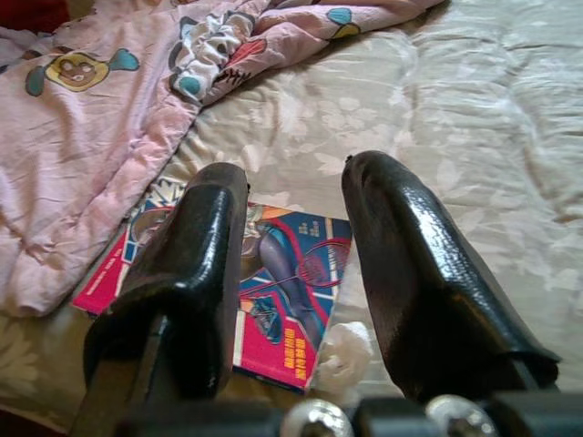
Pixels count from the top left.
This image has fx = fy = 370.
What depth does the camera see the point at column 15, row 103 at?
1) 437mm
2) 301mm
1
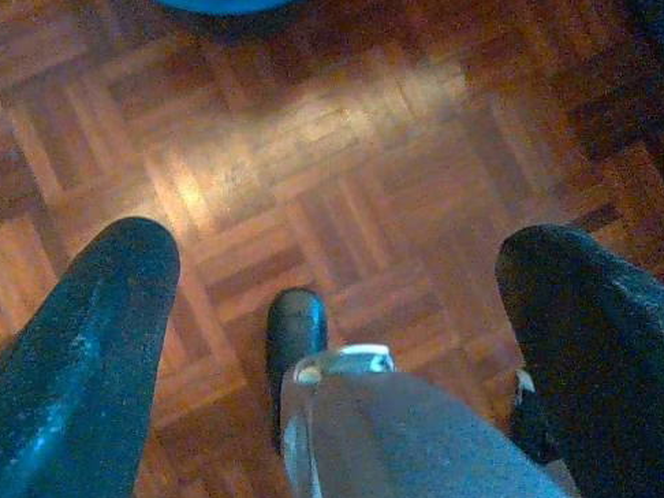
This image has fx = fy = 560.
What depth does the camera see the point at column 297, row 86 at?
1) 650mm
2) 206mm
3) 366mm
1
